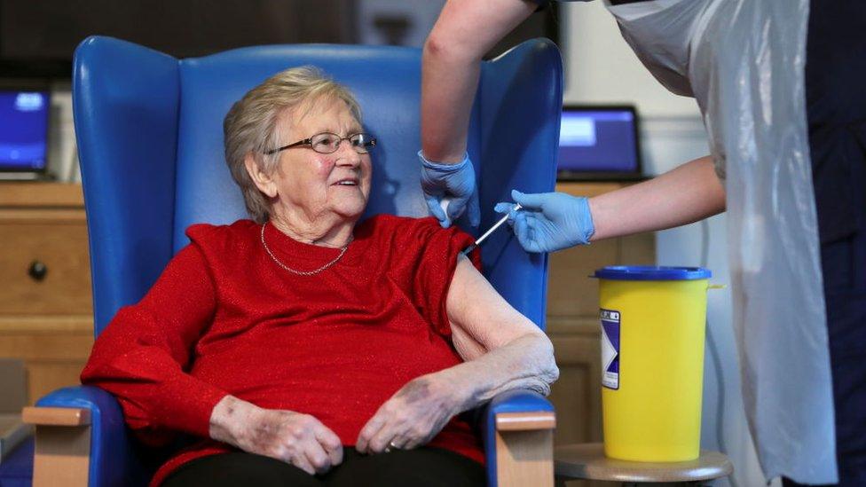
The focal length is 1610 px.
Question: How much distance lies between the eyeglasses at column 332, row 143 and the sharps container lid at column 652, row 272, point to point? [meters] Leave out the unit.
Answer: 0.50

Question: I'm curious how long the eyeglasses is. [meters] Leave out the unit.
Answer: 0.15

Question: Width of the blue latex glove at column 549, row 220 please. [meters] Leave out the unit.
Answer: 0.08

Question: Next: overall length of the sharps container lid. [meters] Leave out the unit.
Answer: 0.17

